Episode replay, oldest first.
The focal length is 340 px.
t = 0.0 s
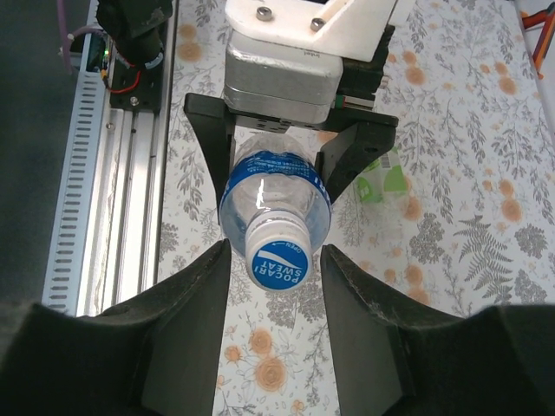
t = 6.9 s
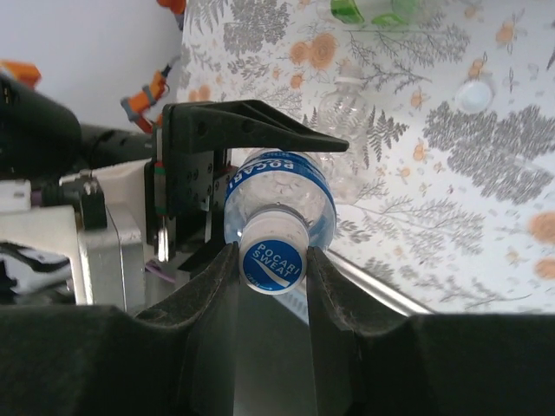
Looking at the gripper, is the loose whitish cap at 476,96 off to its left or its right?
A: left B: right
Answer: B
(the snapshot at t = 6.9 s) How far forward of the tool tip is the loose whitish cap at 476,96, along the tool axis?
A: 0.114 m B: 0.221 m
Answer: B
